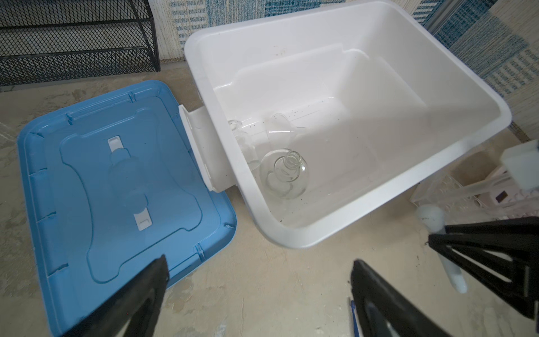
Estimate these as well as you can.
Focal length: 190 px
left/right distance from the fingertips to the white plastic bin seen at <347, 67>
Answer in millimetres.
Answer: 175 mm right.
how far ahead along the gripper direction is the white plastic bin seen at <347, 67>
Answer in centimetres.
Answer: 33.6 cm.
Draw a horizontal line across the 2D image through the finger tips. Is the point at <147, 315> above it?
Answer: No.
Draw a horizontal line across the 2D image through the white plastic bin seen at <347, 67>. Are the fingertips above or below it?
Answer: Below.
